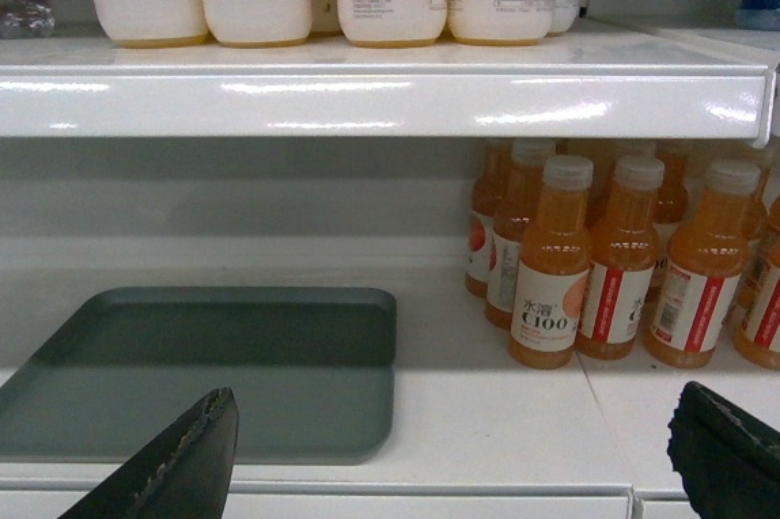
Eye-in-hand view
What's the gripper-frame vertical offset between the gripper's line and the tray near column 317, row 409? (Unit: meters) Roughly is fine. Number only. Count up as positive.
-0.26
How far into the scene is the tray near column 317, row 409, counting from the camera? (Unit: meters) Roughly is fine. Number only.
0.46
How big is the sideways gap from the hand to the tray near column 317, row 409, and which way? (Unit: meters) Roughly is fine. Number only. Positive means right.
-0.08
